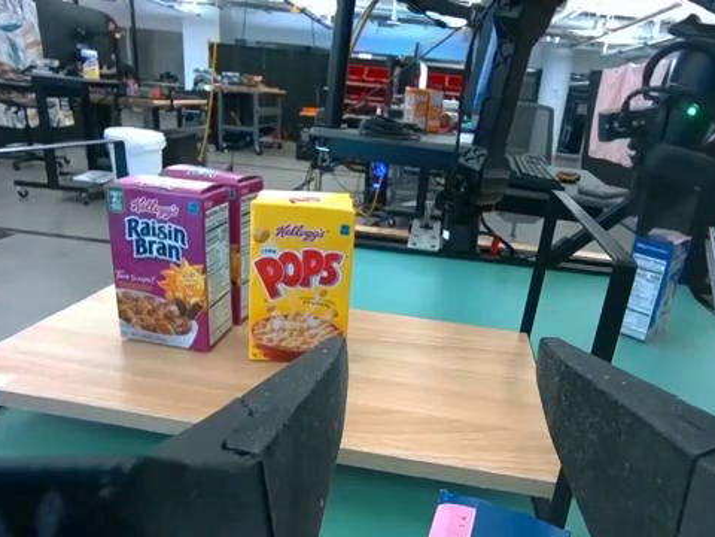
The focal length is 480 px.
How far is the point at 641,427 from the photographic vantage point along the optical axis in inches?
2.52

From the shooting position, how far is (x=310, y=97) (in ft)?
12.020

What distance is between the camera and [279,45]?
3.549 m

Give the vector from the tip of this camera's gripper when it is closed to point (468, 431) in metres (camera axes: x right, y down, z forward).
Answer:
(0.049, 0.080, 0.183)

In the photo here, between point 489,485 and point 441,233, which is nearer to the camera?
point 489,485

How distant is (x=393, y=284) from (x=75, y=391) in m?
0.385

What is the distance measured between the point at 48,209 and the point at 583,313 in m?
3.362

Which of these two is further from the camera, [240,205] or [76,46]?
[76,46]

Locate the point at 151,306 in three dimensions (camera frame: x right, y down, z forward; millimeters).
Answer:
(-154, 29, 376)

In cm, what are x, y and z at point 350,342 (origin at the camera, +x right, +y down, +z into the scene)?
(-0.4, 6.1, 40.0)

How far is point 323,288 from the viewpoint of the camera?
348 millimetres

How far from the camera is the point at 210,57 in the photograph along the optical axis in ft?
11.716

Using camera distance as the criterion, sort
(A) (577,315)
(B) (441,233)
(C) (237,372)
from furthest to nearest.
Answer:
(B) (441,233) → (A) (577,315) → (C) (237,372)

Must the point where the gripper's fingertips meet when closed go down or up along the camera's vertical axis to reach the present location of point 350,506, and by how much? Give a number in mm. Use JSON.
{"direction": "down", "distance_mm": 128}

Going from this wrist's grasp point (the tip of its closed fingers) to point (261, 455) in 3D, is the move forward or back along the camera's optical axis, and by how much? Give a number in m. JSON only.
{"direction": "back", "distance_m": 0.048}

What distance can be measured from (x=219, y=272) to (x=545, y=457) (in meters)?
0.261

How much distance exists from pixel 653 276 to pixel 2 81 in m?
3.883

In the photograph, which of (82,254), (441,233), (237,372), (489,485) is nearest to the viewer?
(489,485)

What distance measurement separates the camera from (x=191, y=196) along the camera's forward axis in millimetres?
340

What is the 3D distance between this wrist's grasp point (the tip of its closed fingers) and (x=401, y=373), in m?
0.255

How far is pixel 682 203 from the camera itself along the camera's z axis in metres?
0.596

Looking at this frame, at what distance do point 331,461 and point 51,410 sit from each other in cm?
30.2

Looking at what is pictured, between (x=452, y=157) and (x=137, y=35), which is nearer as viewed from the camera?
(x=452, y=157)

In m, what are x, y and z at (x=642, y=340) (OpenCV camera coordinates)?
(0.320, 0.081, 0.511)

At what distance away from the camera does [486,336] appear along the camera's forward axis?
16.74 inches

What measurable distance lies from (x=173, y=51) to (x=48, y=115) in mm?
937

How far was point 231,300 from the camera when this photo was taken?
1.319ft
